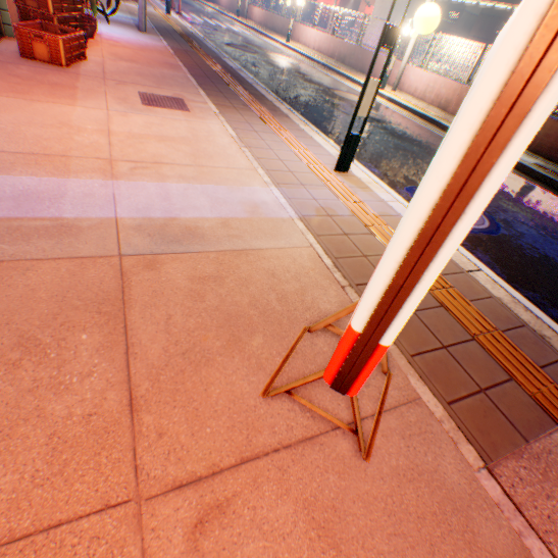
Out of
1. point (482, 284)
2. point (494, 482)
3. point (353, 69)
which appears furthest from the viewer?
point (353, 69)

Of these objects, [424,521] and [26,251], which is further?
[26,251]

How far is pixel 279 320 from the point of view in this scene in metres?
2.11

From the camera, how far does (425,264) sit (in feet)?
2.70

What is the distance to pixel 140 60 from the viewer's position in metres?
6.75

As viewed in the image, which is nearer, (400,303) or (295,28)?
(400,303)

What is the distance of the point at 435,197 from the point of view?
2.43 ft

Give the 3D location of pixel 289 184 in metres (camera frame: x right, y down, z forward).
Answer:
(0.13, -1.11, 3.78)

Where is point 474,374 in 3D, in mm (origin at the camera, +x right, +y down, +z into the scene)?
(1305, 634, 2134)

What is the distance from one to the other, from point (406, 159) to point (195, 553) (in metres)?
7.09

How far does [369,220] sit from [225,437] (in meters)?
2.71

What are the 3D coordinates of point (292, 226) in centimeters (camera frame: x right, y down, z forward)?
(13, -49, 305)

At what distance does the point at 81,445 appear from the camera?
53.5 inches

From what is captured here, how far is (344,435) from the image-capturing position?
163 centimetres

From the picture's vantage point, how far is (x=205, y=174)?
3.46 meters

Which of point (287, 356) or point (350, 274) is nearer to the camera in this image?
point (287, 356)

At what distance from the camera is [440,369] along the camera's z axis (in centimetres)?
210

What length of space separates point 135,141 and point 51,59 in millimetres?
2917

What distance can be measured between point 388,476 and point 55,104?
500 centimetres

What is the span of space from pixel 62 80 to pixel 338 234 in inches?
182

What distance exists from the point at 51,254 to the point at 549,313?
4.48m

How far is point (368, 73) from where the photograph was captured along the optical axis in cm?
368

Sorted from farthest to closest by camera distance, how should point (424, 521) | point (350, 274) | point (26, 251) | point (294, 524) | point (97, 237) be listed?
point (350, 274), point (97, 237), point (26, 251), point (424, 521), point (294, 524)
